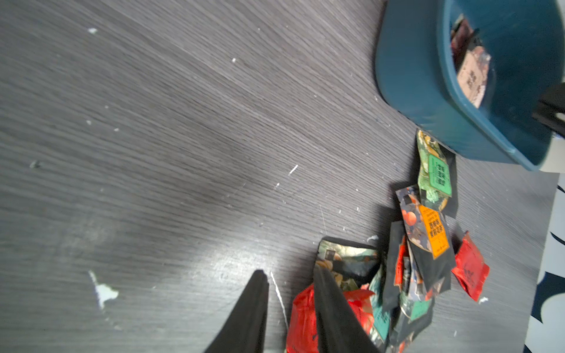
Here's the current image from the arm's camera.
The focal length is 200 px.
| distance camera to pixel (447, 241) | 21.1 cm |
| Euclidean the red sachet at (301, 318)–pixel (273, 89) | 15.3 cm |
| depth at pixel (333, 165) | 17.0 cm |
